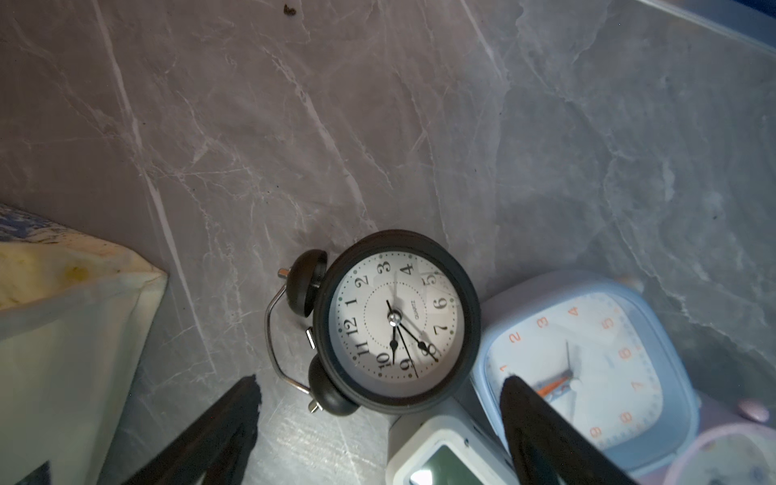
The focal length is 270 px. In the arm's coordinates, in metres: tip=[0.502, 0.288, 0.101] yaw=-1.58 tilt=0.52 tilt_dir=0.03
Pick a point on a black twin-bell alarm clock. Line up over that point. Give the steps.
Black twin-bell alarm clock: at (396, 319)
Going straight down, the gripper lands at: (384, 347)
Gap right in the image ≈ 0.007 m
Gap up in the image ≈ 0.013 m
Image right, in the arm's axes = (cos(yaw), sin(yaw)) = (cos(-1.58), sin(-1.58)) = (-0.009, -1.000)
Image up, in the arm's axes = (-sin(yaw), cos(yaw)) = (1.000, -0.009)
Move = gap right · image right + gap up · image up = 0.007 · (-0.009, -1.000) + 0.013 · (1.000, -0.009) = (0.013, -0.007) m
Goal = tip + move = (0.502, 0.288) + (0.013, -0.007) = (0.515, 0.281) m
Length of the move = √(0.013² + (-0.007)²) = 0.015 m
Already lined up (within 0.02 m)? 0.015 < 0.02, so yes
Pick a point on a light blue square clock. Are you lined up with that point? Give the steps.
Light blue square clock: at (588, 369)
Going straight down, the gripper lands at: (384, 347)
Gap right in the image ≈ 0.106 m
Gap up in the image ≈ -0.011 m
Image right, in the arm's axes = (cos(yaw), sin(yaw)) = (cos(-1.58), sin(-1.58)) = (-0.009, -1.000)
Image up, in the arm's axes = (-sin(yaw), cos(yaw)) = (1.000, -0.009)
Move = gap right · image right + gap up · image up = 0.106 · (-0.009, -1.000) + (-0.011) · (1.000, -0.009) = (-0.012, -0.106) m
Goal = tip + move = (0.502, 0.288) + (-0.012, -0.106) = (0.490, 0.182) m
Length of the move = √((-0.012)² + (-0.106)²) = 0.107 m
Lined up (within 0.02 m)? 0.107 ≥ 0.02, so no
